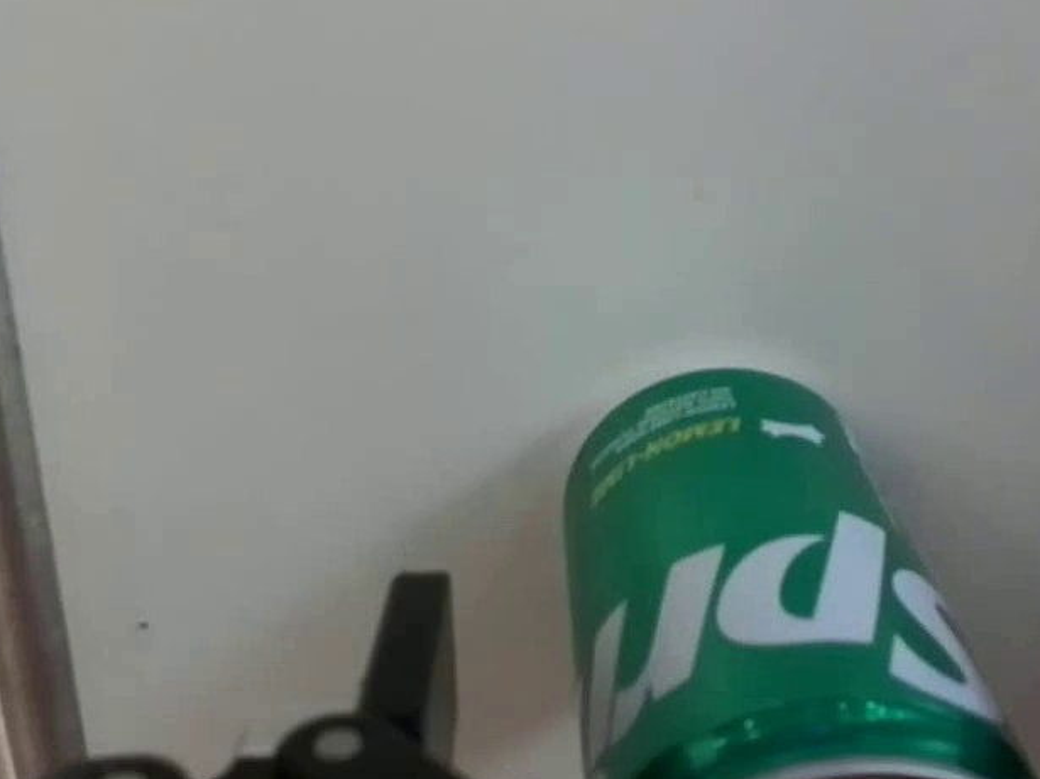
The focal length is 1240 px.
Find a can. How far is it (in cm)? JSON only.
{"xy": [778, 671], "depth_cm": 14.7}
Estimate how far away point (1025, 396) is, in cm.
22.5
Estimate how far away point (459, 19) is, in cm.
19.0
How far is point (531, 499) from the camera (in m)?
0.233
